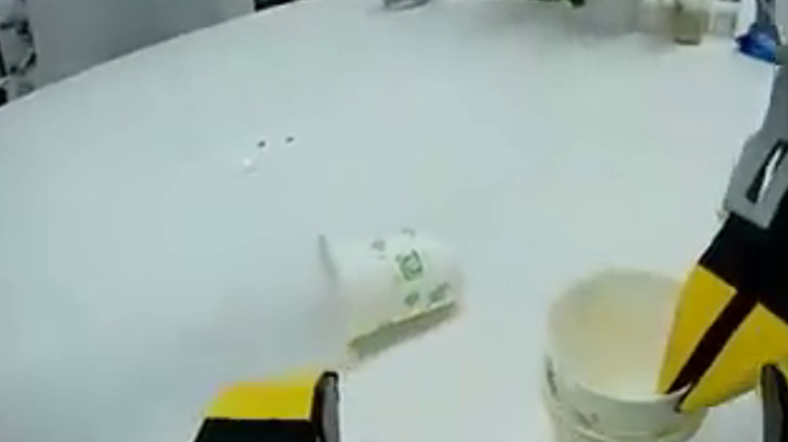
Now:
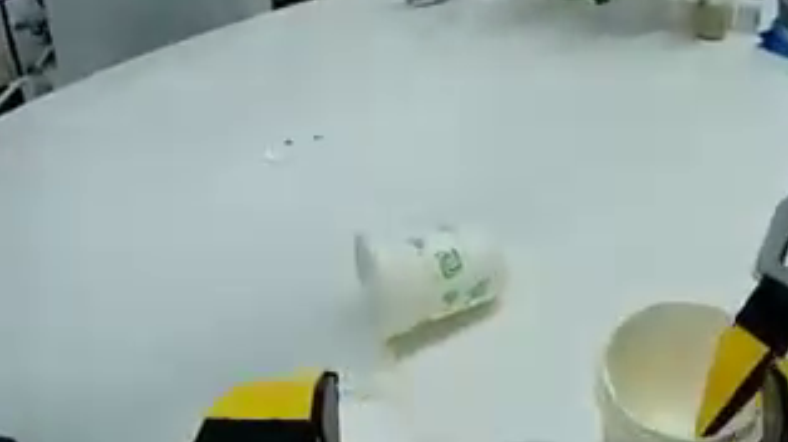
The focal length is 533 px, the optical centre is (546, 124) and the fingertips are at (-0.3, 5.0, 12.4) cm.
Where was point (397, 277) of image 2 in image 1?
[360, 279]
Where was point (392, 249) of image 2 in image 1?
[356, 252]
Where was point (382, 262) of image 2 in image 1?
[345, 264]
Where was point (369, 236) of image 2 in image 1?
[333, 238]
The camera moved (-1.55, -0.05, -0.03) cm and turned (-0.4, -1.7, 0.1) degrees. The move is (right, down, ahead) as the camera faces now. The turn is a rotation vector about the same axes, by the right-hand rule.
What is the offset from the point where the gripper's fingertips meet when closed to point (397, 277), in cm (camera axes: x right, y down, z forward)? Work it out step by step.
Match in image 1: (360, 279)
Lens distortion: too large to triangulate
Estimated depth ≈ 29.4 cm
Right of the camera ≈ -8.7 cm
Down from the camera ≈ 8.9 cm
From the fingertips = (right, down, depth) - fingertips = (-8.7, 8.9, 29.4) - (-0.3, 5.0, 12.4) = (-8.4, 3.9, 17.0) cm
Between the fingers? no
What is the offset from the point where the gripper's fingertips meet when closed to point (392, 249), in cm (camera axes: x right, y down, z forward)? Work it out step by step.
Match in image 1: (356, 252)
Lens distortion: too large to triangulate
Estimated depth ≈ 30.3 cm
Right of the camera ≈ -9.2 cm
Down from the camera ≈ 7.5 cm
From the fingertips = (right, down, depth) - fingertips = (-9.2, 7.5, 30.3) - (-0.3, 5.0, 12.4) = (-8.9, 2.5, 17.9) cm
Between the fingers? no
